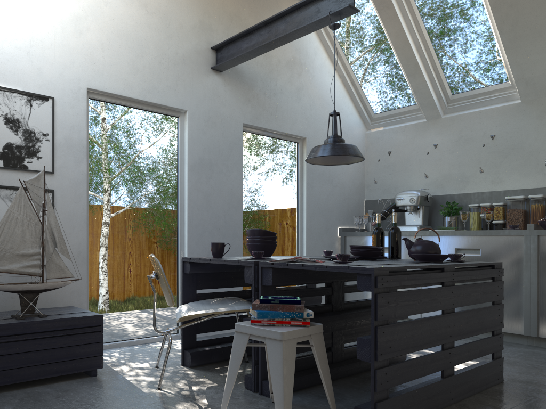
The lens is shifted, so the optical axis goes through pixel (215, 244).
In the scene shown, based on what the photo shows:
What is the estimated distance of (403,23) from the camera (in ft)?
15.8

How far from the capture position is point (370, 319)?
3.29m

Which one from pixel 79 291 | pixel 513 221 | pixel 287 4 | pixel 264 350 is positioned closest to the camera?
pixel 264 350

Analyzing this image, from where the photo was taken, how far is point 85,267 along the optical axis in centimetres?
371

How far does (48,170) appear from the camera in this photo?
11.5ft

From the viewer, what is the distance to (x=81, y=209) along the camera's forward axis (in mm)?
3696

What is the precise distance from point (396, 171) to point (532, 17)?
206 cm

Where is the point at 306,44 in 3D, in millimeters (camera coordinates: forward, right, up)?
(5370, 1072, 2303)

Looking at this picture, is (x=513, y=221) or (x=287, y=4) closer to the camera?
(x=513, y=221)

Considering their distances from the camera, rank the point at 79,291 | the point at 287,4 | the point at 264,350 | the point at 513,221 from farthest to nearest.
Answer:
1. the point at 287,4
2. the point at 513,221
3. the point at 79,291
4. the point at 264,350

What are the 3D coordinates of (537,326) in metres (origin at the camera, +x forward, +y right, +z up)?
(4.12, 2.84, -0.72)

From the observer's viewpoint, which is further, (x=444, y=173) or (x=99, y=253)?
(x=444, y=173)

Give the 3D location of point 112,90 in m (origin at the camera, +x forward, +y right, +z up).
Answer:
(3.85, -0.84, 1.27)

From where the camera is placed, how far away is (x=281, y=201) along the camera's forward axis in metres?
5.23

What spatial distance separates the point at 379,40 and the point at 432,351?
345 centimetres

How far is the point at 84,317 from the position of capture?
3.05 meters

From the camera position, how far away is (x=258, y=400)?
8.73 feet

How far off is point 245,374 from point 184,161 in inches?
82.7

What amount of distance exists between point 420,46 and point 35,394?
16.2ft

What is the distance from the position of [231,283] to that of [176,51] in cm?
219

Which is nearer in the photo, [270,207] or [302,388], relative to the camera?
[302,388]

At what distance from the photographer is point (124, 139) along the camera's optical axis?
4031 millimetres

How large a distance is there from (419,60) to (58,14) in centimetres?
369
